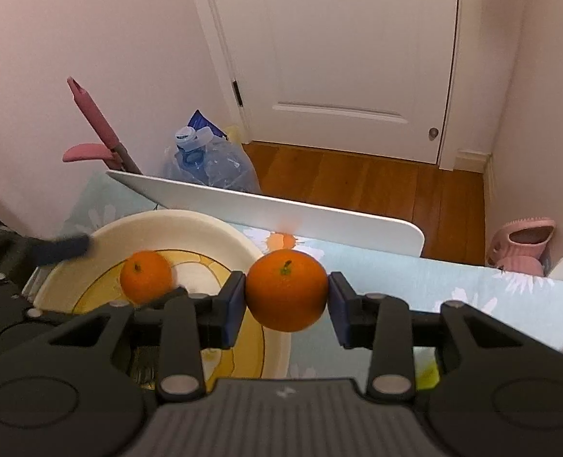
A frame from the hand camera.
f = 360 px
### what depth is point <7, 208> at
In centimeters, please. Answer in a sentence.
Measured from the camera, point <7, 208> is 59.3 cm away.

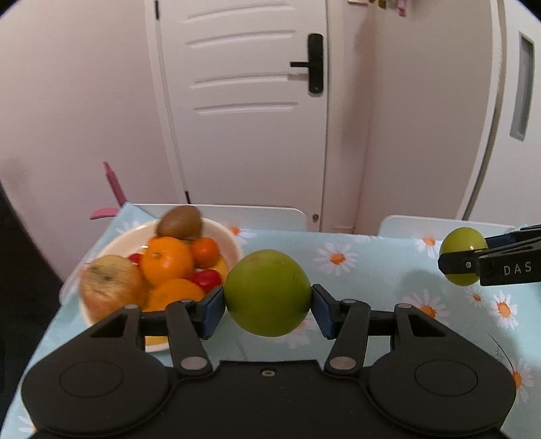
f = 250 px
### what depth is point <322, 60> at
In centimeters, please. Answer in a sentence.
Measured from the camera, point <322, 60> is 84.7 cm away.

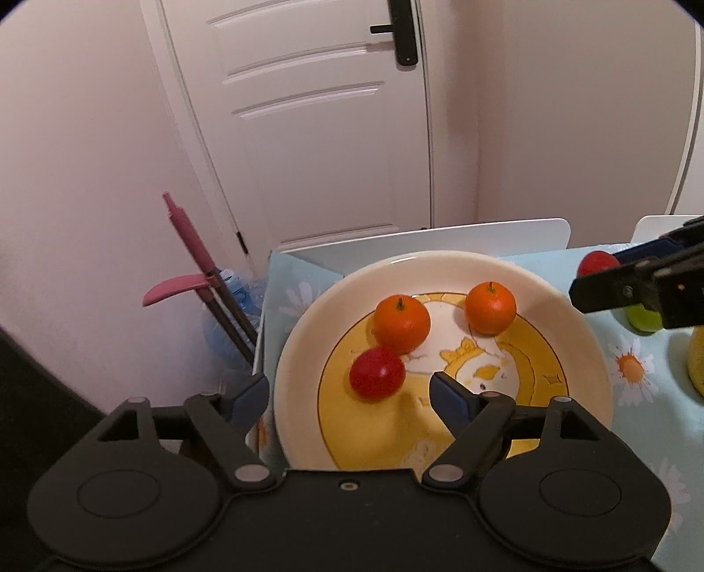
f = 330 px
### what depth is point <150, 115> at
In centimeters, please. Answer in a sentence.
Measured from the camera, point <150, 115> is 70.9 cm away.

